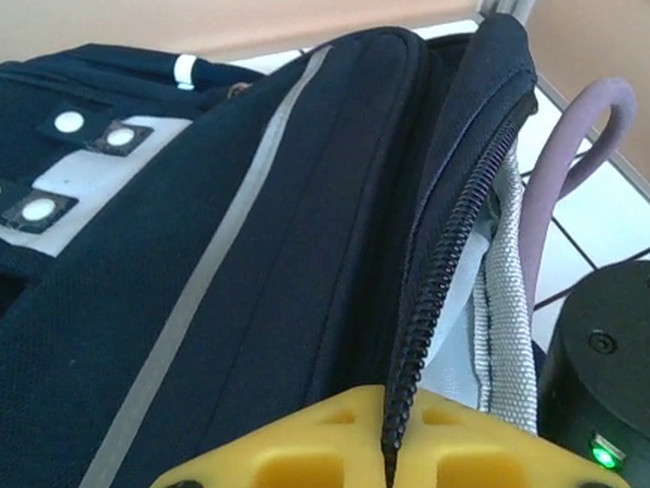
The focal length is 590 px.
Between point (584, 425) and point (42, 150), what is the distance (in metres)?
0.32

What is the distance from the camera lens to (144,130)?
1.146 feet

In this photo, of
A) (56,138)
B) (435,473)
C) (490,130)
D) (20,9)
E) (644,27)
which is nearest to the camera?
(435,473)

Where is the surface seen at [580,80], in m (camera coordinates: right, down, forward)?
(0.263, -0.168, 0.577)

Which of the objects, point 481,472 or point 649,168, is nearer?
point 481,472

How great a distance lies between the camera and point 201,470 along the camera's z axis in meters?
0.07

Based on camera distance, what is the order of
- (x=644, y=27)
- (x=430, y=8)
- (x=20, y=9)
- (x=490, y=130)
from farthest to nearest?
(x=430, y=8)
(x=644, y=27)
(x=20, y=9)
(x=490, y=130)

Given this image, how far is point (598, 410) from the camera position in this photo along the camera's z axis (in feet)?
0.39

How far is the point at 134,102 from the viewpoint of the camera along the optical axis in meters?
0.37

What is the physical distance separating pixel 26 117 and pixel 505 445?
353mm

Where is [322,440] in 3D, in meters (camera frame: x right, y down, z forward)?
(0.000, 0.024, 0.076)

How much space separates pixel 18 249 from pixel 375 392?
9.66 inches

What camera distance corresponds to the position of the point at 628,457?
118 millimetres

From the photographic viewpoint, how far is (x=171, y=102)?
368 mm

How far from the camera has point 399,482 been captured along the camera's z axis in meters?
0.07

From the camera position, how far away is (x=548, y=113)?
516 mm

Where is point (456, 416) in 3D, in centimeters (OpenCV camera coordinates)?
(1.8, 2.3, 8.1)

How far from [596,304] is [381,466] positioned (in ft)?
0.29

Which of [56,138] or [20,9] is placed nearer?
[56,138]

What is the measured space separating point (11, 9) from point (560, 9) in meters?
0.49

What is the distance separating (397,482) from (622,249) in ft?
1.39

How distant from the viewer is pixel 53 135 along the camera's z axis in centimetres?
34.3

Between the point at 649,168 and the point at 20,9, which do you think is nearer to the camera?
the point at 20,9
